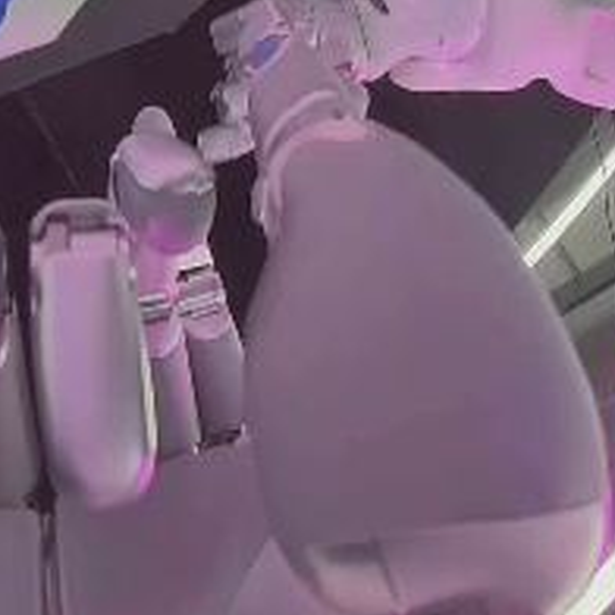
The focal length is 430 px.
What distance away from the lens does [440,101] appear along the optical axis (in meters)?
1.208

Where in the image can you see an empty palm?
(158, 591)

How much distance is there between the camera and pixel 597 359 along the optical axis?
275.3 centimetres

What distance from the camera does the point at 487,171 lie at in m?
1.341

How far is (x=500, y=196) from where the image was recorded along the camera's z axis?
4.536ft

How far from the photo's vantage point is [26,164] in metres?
0.683

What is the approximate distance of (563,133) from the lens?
1374 mm

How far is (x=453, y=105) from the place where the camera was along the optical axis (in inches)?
48.07

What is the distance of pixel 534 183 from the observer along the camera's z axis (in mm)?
1407

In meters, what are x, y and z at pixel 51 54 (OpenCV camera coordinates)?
(-0.255, -0.191, 0.337)

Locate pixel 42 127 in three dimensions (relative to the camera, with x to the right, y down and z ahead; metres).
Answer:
(-0.534, -0.270, 0.708)
